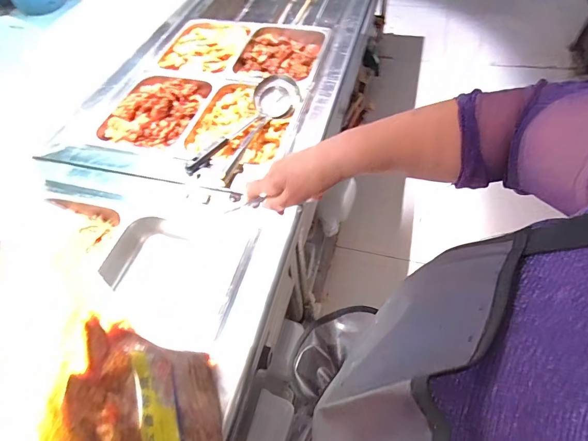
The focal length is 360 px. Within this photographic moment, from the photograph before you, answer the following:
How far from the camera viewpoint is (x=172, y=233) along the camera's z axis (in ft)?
2.502

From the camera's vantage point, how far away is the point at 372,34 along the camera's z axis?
2222 mm

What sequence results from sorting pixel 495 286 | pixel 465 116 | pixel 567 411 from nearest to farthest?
pixel 567 411 < pixel 495 286 < pixel 465 116

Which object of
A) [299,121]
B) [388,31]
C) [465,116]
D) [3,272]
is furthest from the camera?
[388,31]

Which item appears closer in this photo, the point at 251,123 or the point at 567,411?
the point at 567,411

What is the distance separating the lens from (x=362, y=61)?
1859mm

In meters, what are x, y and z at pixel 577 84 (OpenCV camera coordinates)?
(0.265, -0.127, 0.336)

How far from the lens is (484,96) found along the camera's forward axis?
376mm

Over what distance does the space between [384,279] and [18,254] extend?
1288 mm

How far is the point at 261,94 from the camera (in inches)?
37.33

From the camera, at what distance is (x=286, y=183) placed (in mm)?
436

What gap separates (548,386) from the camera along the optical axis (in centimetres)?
16.4

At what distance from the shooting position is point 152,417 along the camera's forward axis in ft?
1.143

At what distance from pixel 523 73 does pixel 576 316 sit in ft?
8.683

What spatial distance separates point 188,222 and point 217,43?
2.312 feet

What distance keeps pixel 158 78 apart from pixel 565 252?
1091 mm

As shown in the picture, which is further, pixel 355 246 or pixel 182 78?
pixel 355 246

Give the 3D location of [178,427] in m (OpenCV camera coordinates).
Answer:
(-0.121, 0.217, 0.377)

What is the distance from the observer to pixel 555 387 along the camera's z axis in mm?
162

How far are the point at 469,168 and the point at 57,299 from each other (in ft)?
2.515

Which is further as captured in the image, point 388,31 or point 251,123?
point 388,31

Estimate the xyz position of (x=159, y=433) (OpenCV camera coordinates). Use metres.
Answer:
(-0.129, 0.205, 0.346)

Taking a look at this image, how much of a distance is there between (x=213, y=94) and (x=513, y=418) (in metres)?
1.015
